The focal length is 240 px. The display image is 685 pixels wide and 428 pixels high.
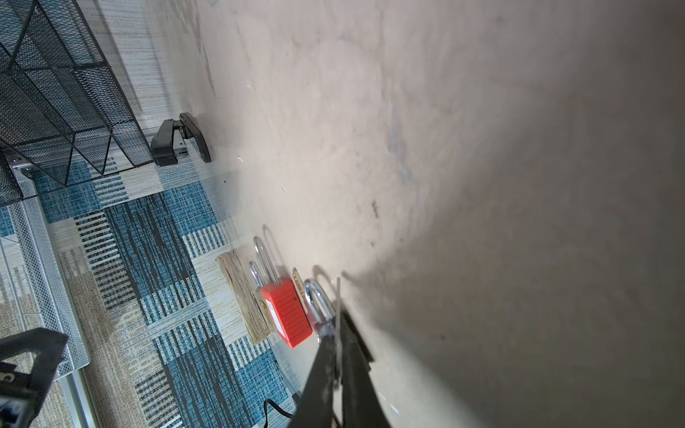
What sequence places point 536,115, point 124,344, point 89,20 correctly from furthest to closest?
point 124,344
point 89,20
point 536,115

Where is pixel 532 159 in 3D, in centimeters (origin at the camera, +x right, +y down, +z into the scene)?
(3.1, -0.8, 3.8)

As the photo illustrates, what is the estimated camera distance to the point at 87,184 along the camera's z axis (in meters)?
0.652

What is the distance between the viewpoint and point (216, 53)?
0.151 m

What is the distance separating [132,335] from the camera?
0.608 metres

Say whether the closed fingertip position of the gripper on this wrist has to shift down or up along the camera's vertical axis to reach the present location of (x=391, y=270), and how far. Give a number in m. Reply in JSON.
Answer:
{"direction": "up", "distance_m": 0.032}

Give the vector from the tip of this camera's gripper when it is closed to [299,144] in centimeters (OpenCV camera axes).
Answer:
(-1.6, -7.7, 0.8)

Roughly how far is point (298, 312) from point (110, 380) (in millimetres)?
701

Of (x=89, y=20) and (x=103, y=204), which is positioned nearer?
(x=89, y=20)

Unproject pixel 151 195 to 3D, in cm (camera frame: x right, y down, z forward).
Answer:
(-54.7, -4.2, 70.3)

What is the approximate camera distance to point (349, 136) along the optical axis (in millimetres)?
73

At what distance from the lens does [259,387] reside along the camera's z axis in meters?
0.688

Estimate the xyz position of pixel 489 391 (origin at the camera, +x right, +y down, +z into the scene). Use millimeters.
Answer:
(39, 44, 62)

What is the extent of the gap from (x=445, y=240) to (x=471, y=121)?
1.02 inches

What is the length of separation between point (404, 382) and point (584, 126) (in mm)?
101

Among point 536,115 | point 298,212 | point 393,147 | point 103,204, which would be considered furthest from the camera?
point 103,204

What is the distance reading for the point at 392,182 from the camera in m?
0.065

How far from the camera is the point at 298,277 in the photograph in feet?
0.571

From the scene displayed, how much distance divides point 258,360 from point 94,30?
2.602ft

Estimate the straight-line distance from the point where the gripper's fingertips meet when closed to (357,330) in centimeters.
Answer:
2.9

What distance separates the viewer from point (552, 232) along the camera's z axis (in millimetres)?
39

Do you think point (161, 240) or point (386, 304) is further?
point (161, 240)

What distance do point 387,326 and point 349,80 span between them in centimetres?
8.2

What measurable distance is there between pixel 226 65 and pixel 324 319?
0.503 feet

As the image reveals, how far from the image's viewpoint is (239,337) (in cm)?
69.9

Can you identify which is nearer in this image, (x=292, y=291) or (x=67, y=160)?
(x=292, y=291)

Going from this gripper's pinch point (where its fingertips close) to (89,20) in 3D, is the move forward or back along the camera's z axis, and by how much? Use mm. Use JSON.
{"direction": "forward", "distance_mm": 332}
